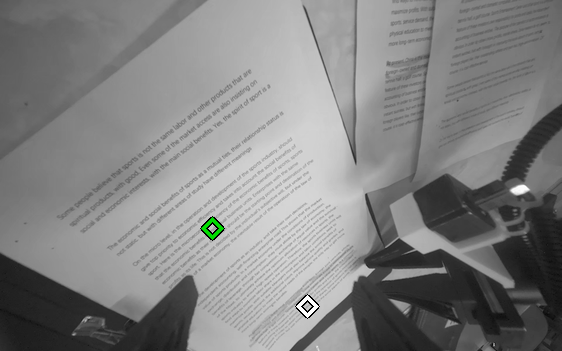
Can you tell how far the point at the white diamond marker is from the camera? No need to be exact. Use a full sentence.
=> The point at the white diamond marker is at a depth of 227mm.
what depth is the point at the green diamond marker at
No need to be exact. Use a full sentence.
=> From the lens, the point at the green diamond marker is about 152mm away.
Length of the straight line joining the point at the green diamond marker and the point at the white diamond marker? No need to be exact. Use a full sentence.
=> A string stretched from the point at the green diamond marker to the point at the white diamond marker would measure 154mm.
